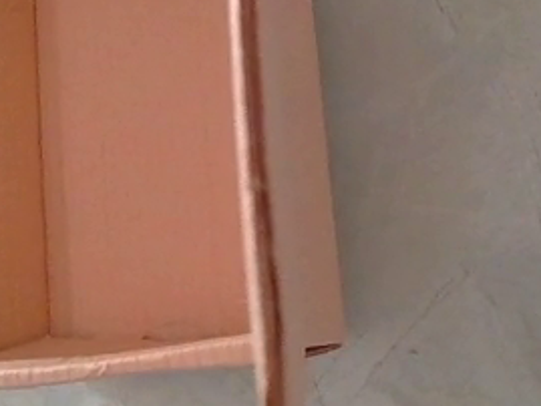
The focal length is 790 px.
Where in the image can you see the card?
[246,55]

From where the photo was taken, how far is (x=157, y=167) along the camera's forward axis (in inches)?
9.79

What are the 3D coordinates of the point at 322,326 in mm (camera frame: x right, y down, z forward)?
(14, 32, 210)

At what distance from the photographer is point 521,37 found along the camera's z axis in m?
0.226

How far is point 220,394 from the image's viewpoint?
23.9 centimetres

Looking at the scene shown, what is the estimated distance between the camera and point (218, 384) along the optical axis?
0.240m

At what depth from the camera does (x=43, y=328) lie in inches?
9.87

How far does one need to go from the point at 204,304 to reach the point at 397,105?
0.083 m

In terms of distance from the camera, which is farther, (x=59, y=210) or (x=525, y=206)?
(x=59, y=210)

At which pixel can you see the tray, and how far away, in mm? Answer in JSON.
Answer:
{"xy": [127, 137], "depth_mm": 252}

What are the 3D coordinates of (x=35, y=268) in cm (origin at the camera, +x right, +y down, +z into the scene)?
(-7.5, 2.1, 25.1)

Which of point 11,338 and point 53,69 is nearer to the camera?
point 11,338

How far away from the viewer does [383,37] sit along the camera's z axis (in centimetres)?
23.7

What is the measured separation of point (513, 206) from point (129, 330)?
0.121m

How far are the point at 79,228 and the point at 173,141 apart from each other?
0.137 feet

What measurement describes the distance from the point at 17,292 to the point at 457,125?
142 millimetres

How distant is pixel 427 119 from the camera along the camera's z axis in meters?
0.231

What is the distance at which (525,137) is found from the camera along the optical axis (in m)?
0.223
